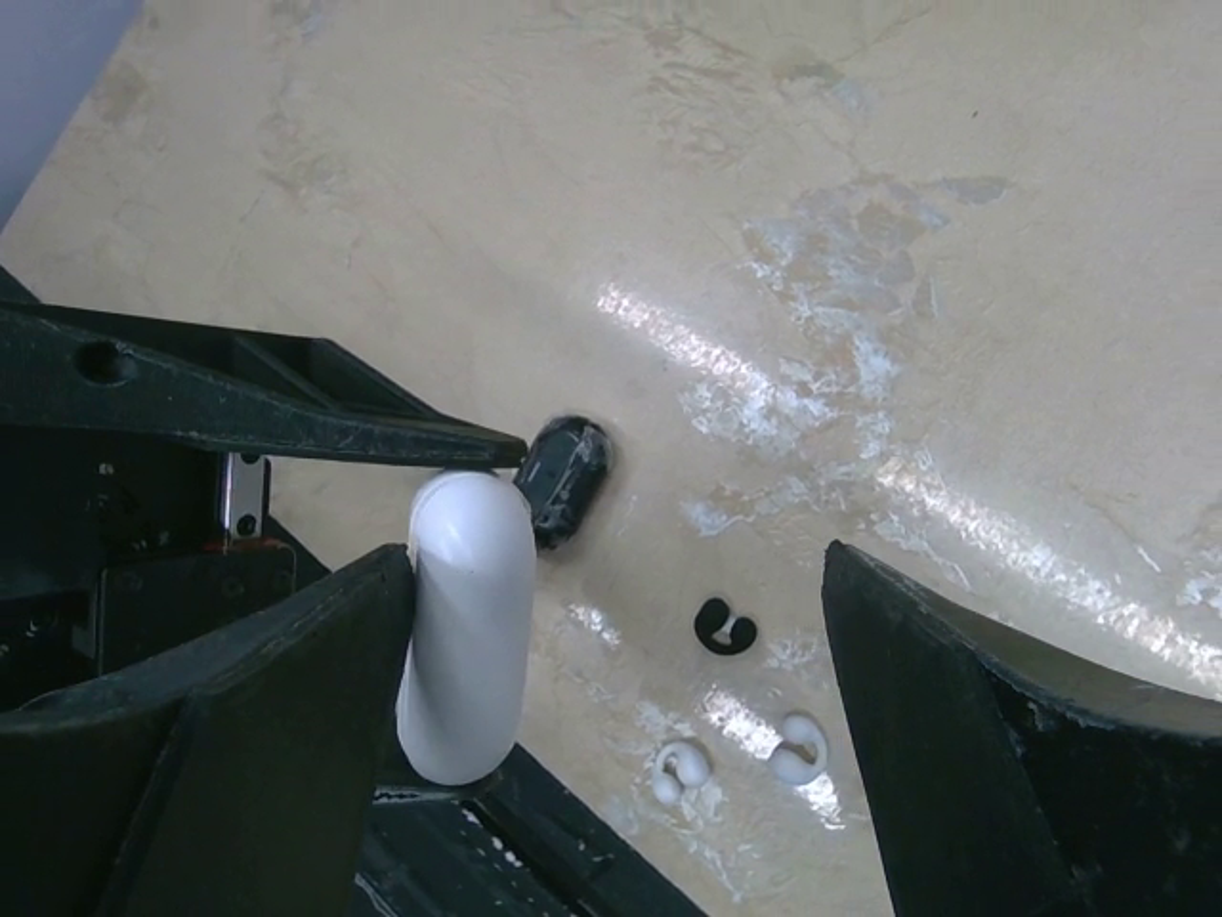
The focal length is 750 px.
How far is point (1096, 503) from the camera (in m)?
0.298
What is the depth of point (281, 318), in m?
0.444
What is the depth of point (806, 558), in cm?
33.0
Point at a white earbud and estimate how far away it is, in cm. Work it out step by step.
Position in the image: (684, 759)
Edge pixels: (662, 747), (688, 788)
Apparent size = sqrt((688 - 662)^2 + (788 - 747)^2) = 49 px
Physical size ≈ 2.0 cm
Depth = focal length * physical size / apparent size = 750 * 2.0 / 49 = 30.6 cm
